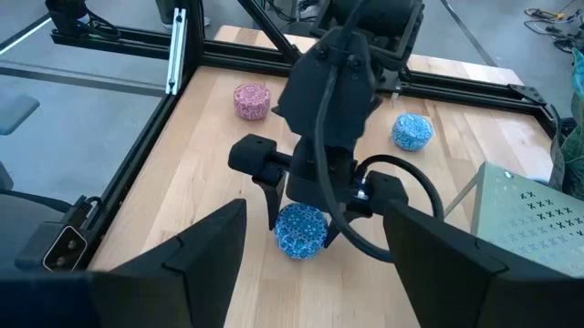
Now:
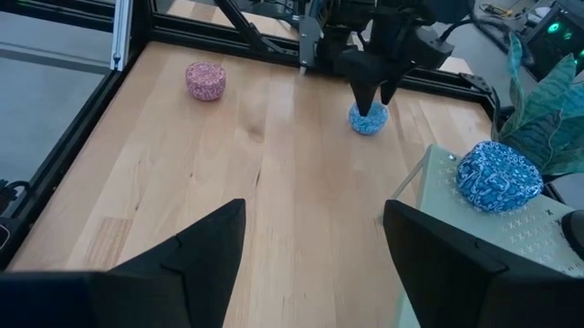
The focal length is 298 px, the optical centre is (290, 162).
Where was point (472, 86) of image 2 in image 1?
[523, 97]
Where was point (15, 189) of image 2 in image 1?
[91, 203]
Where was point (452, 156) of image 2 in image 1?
[508, 174]
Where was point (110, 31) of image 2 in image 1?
[166, 59]
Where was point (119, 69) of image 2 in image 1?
[174, 93]
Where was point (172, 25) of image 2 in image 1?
[220, 50]
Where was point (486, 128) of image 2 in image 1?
[542, 141]
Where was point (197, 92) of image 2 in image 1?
[244, 112]
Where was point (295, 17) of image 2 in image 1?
hidden
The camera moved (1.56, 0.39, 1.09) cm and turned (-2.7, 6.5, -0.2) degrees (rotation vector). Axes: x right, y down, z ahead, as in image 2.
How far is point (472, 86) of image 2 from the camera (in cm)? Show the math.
Match in image 1: (523, 97)
Lens distortion: small
Without the rotation = (523, 97) rotated by (2.7, -6.5, 0.2) degrees = (475, 88)
Shift in x = 475 − 472 = 3 px, too small to triangulate
Depth ≈ 66.5 cm
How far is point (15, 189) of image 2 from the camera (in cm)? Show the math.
Match in image 1: (91, 203)
Lens distortion: small
Without the rotation = (91, 203) rotated by (2.7, -6.5, 0.2) degrees = (39, 191)
Shift in x = 39 − 15 = 24 px
Pixels from centre = 39 − 290 = -251 px
Depth = (focal length × move right − pixels from centre × move ahead) ÷ shift = (298 × 1.56 − (-251) × 1.09) ÷ 24 = (464.88 − (-273.59)) ÷ 24 = 738.47 ÷ 24 = 30.8 cm
